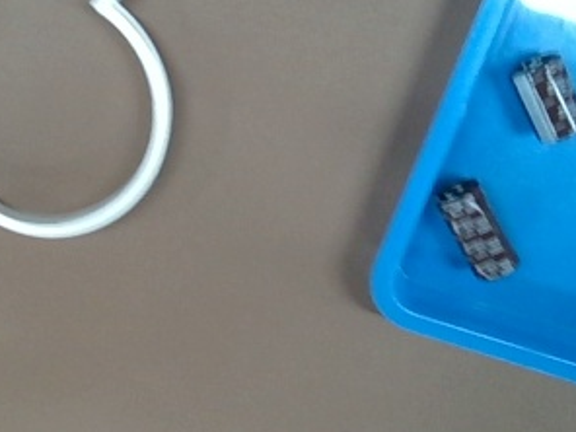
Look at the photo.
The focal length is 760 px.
The z-distance from the camera to the capacitors located at <473, 228> is 49.0 cm.
As far as I can tell, the tray located at <454, 302> is 52.7 cm from the camera.
The camera sees the spot at <565, 283> at a depth of 53.6 cm.
Of the spot at <61, 39> and the spot at <376, 335>, the one nearer the lens is the spot at <61, 39>.
The spot at <279, 78> has a depth from the camera of 48.2 cm.
The distance from the camera to the spot at <185, 329> is 52.9 cm.
The real-world distance between the tray located at <454, 302> and the capacitors located at <473, 228> is approximately 6.2 cm.
